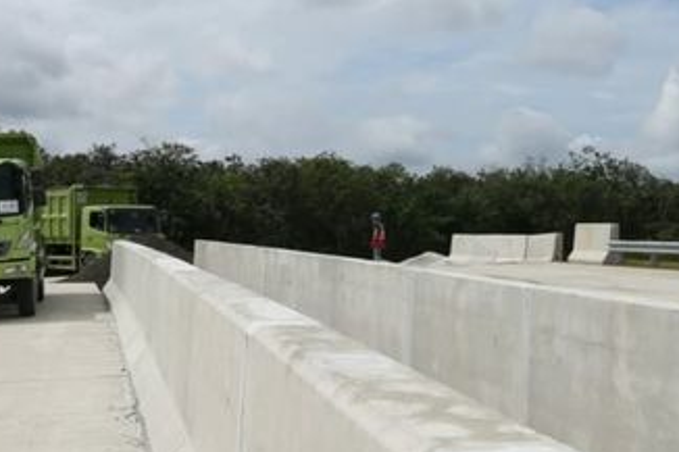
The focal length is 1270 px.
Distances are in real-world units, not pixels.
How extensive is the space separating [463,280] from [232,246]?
17147 millimetres

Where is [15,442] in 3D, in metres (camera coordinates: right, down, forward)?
(-2.60, 1.74, 10.21)

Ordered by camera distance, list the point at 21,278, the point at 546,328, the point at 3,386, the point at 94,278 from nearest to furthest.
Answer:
1. the point at 546,328
2. the point at 3,386
3. the point at 21,278
4. the point at 94,278

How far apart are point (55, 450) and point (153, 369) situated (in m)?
2.35

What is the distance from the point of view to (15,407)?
12.1 metres

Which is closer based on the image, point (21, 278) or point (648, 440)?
point (648, 440)

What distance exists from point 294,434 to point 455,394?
0.70 m

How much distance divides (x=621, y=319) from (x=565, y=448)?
445cm

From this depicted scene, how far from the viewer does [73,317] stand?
23730mm

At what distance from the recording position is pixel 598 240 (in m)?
36.6

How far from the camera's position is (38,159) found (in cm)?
2533

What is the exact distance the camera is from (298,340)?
5247 mm

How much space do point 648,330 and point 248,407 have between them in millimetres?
2666

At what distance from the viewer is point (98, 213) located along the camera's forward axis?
1696 inches

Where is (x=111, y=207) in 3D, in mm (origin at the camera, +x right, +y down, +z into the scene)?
(-7719, -624, 43118)

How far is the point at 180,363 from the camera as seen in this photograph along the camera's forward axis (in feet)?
30.2

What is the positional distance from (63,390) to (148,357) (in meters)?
0.97

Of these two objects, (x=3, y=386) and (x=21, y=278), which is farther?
(x=21, y=278)

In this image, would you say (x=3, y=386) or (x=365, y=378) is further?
(x=3, y=386)

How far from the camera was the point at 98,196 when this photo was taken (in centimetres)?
4589

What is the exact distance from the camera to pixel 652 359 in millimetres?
6972

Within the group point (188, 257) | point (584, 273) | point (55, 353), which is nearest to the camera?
point (55, 353)

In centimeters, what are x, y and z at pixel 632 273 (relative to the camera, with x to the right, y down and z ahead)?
(681, 112, 2949)
